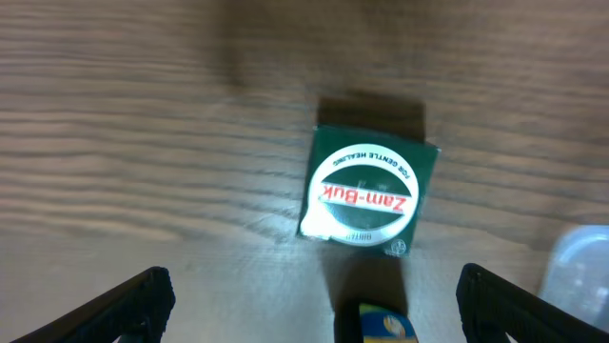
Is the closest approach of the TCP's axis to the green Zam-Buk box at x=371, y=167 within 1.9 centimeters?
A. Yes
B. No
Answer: B
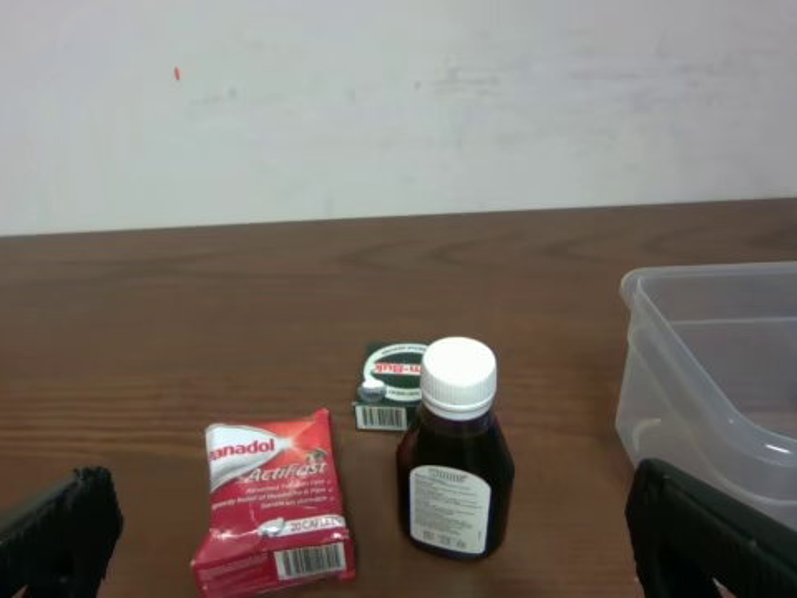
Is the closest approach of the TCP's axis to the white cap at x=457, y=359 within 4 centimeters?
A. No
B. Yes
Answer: A
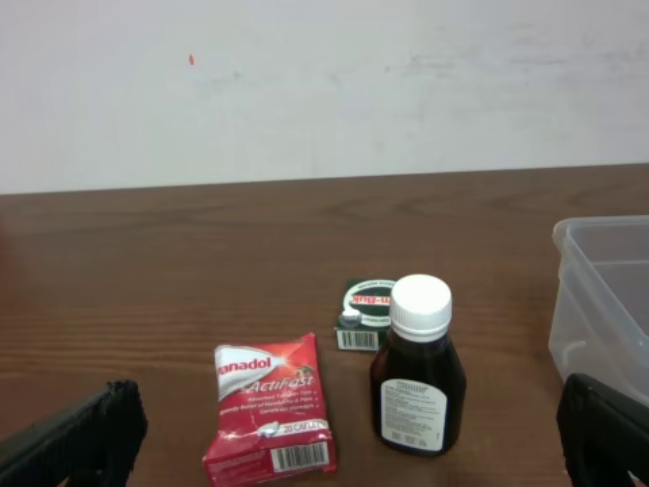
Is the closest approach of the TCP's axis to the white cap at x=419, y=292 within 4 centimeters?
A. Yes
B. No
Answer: B
